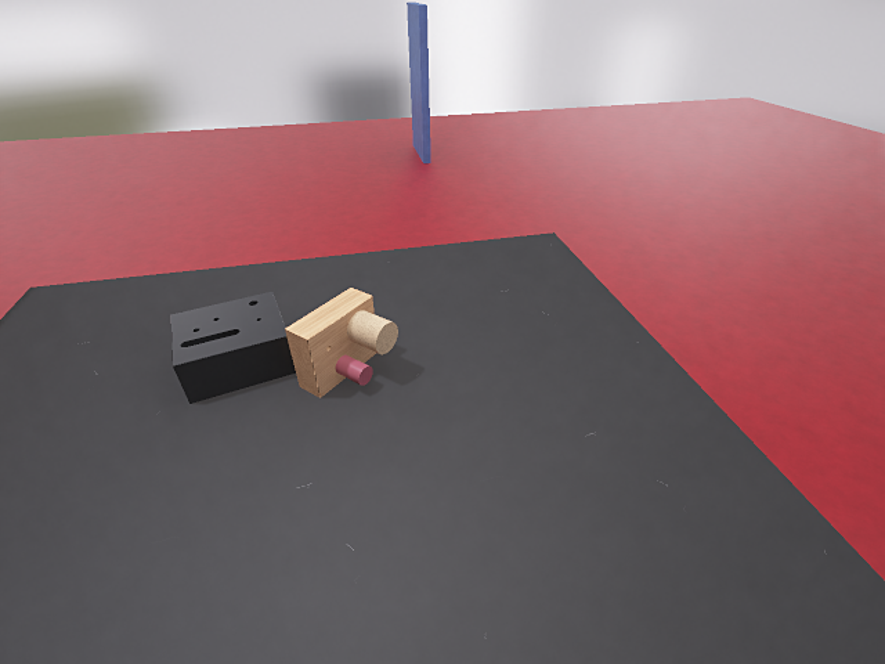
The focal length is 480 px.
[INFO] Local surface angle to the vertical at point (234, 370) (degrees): 0
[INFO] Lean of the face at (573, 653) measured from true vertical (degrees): 90
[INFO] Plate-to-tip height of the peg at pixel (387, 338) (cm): 3.9
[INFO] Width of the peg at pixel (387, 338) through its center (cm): 3.5
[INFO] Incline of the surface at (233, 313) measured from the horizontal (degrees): 0
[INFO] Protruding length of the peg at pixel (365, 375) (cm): 3.3
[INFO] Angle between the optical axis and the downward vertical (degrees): 54
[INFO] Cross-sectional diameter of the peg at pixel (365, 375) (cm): 2.1
